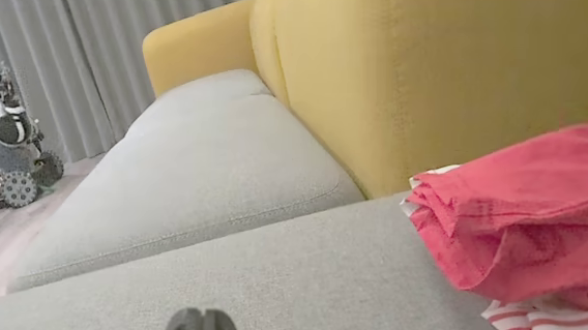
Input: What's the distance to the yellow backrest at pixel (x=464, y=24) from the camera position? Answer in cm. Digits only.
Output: 63.6
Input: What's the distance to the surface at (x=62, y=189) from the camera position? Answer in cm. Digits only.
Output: 290.8
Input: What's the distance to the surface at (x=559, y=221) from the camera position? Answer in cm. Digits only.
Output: 26.7
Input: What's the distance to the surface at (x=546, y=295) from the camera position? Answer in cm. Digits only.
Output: 29.0
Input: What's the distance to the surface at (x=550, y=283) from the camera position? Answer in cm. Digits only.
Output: 26.5
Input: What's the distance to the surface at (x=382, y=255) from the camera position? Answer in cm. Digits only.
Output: 39.8
